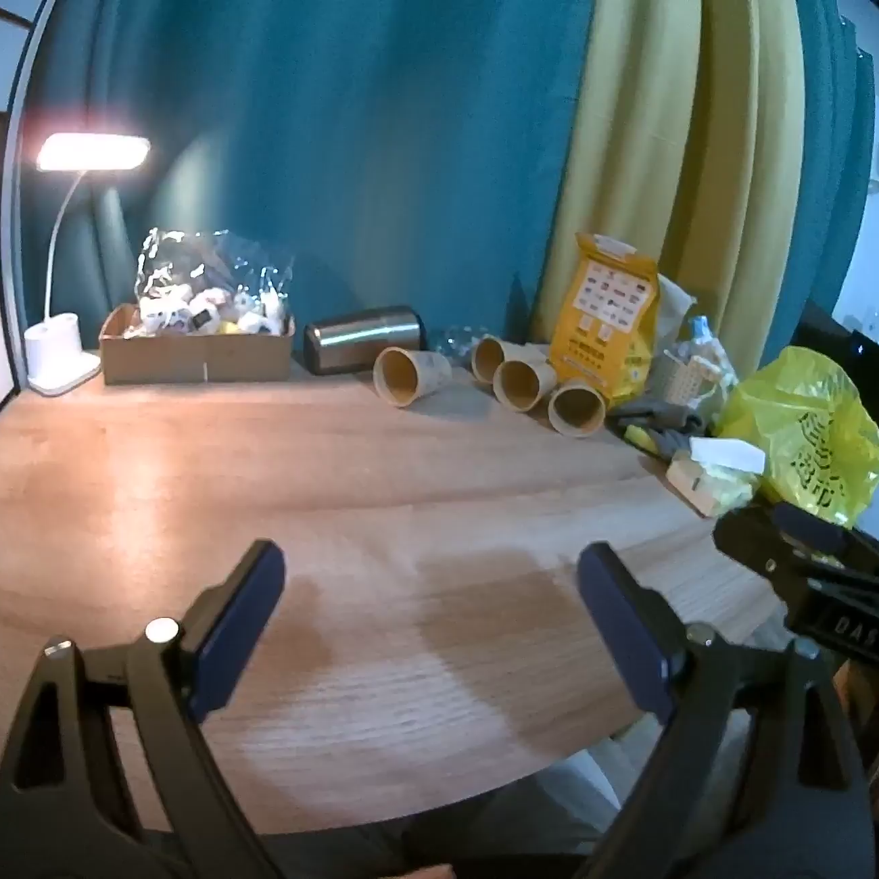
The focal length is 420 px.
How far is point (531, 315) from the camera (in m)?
0.74
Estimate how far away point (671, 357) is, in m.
0.57
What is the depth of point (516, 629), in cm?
27.2
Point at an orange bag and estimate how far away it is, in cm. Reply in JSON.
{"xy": [610, 315], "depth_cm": 55.4}
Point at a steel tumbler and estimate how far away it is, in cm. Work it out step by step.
Pixel: (363, 337)
Edges: (302, 355), (423, 325)
Apparent span = sqrt((423 - 302)**2 + (355 - 325)**2) = 125 px
Actual span ~ 17.4 cm
Distance from the camera = focal length * actual span / apparent span = 420 * 17.4 / 125 = 58.5 cm
